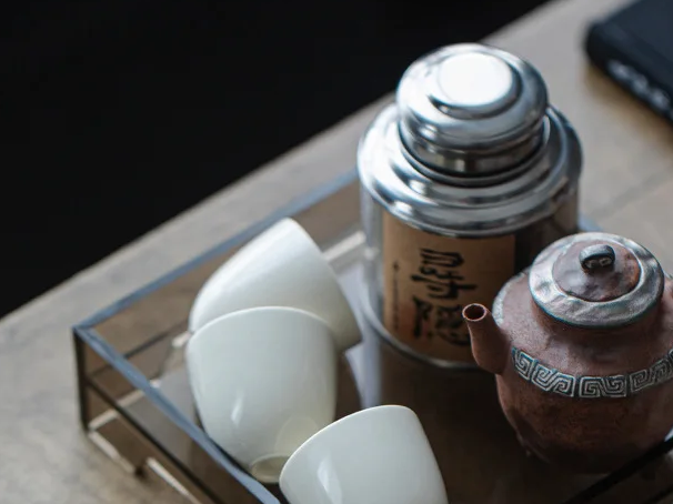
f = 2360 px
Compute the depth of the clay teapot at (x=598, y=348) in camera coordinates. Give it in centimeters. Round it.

81 centimeters.

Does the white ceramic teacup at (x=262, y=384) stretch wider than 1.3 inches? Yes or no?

Yes.

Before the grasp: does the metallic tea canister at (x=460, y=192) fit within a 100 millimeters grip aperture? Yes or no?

Yes.

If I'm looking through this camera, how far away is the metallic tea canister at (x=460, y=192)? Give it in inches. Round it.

34 inches.

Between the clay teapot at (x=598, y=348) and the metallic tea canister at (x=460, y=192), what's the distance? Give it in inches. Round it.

3 inches.

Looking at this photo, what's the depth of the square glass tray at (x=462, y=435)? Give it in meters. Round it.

0.90 meters.

